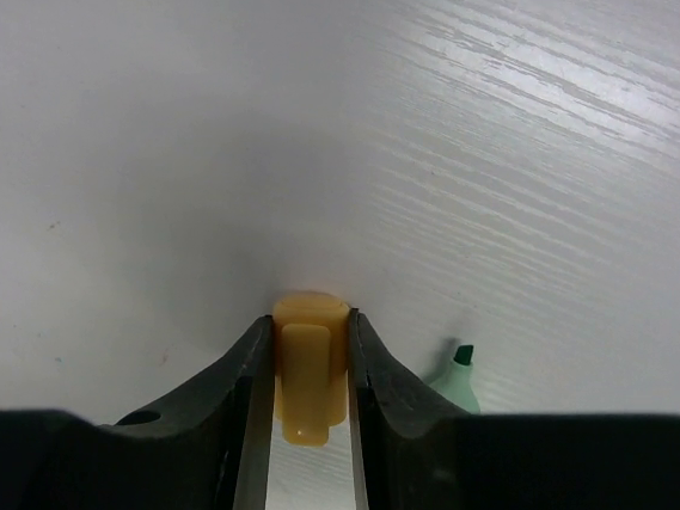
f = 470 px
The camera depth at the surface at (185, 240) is 14.9cm.
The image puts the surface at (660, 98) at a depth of 13.3cm.
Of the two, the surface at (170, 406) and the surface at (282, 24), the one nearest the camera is the surface at (170, 406).
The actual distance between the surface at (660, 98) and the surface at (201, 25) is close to 13.0cm.
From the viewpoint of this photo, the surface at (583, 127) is 13.6cm away.
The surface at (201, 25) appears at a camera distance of 13.3cm.
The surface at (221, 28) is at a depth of 13.3cm.
